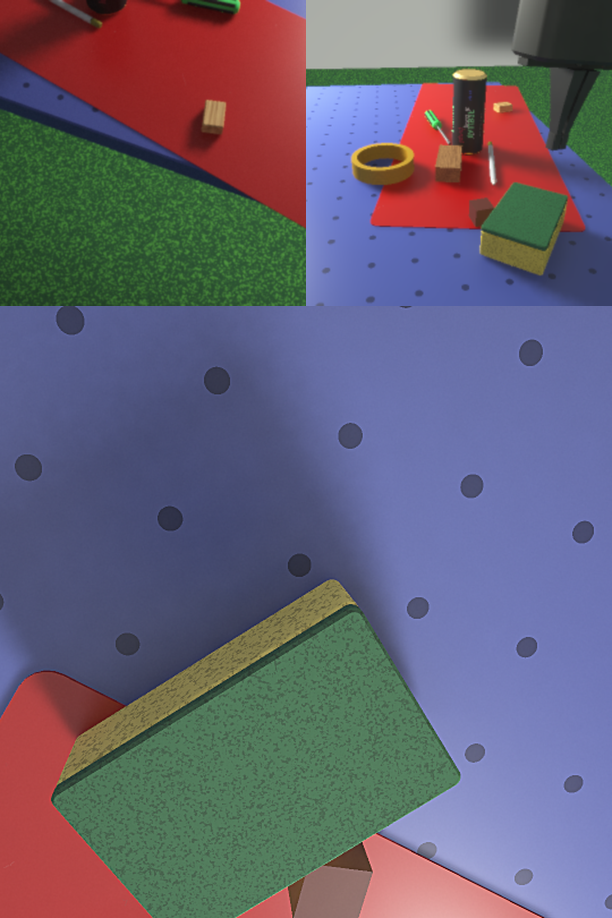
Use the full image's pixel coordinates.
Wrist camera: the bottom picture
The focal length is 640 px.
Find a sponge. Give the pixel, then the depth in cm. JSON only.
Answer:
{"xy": [255, 764], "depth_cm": 19.1}

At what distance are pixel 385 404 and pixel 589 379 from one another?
0.069 m

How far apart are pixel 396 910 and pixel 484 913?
0.038 m

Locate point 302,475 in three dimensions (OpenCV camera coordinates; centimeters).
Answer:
(-0.1, -4.4, 20.8)

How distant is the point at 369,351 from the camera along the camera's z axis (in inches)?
7.90

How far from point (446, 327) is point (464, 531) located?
6.6cm

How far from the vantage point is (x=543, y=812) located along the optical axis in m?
0.259

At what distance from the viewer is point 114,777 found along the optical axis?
0.610 feet

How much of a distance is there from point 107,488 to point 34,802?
11.4 centimetres

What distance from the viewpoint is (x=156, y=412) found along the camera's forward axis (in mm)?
197

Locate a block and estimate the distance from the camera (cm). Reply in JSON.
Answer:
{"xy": [334, 888], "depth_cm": 22.5}

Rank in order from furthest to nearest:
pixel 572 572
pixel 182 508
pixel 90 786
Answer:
pixel 572 572 > pixel 182 508 > pixel 90 786

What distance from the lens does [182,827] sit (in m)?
0.193

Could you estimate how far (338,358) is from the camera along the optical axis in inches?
7.87

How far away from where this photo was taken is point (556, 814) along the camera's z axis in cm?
25.9

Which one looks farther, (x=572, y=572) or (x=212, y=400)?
(x=572, y=572)

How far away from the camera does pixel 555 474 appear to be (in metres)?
0.220

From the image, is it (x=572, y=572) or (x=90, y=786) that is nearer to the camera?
(x=90, y=786)

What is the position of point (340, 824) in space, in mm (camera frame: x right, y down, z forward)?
(11, 66, 201)
